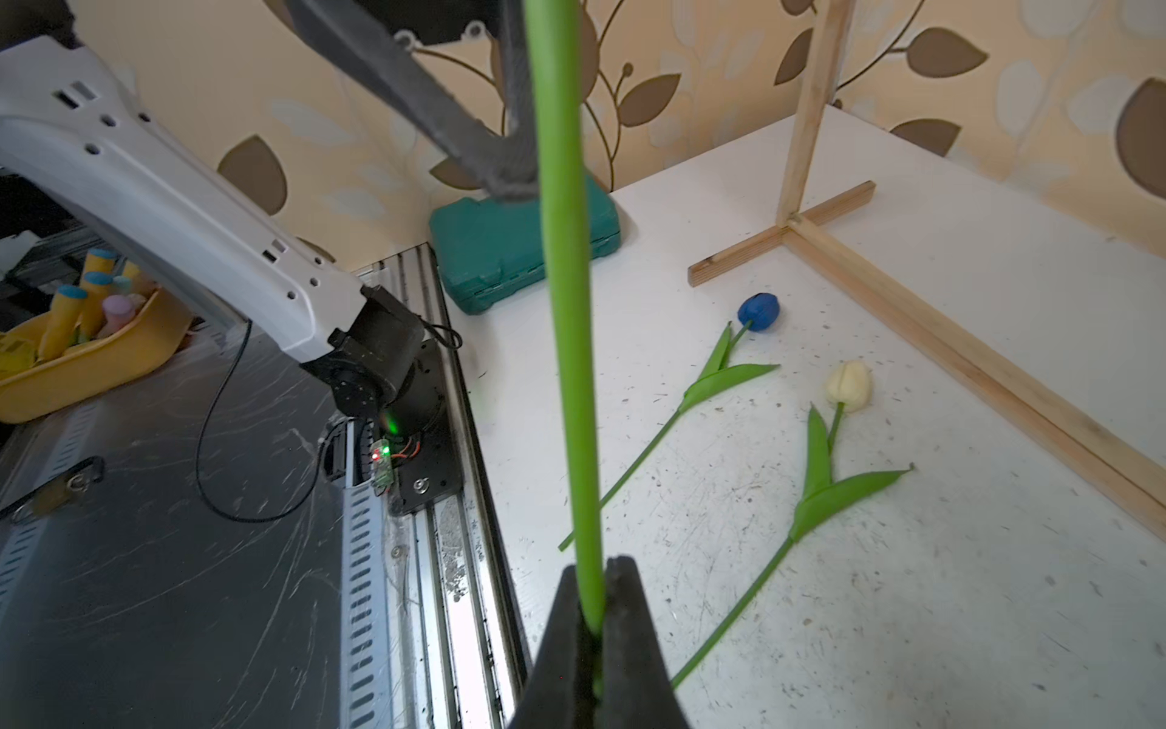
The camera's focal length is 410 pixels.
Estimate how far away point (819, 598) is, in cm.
29.4
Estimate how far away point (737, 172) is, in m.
0.615
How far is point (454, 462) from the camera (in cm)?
40.1
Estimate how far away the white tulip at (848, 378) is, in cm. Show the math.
Physical span ≈ 4.3 cm
Opposite edges: (848, 361), (848, 411)
Span in pixels = 411 - 361 = 50 px
Distance from the camera = focal length * physical span / span in pixels = 410 * 4.3 / 50 = 35.3 cm
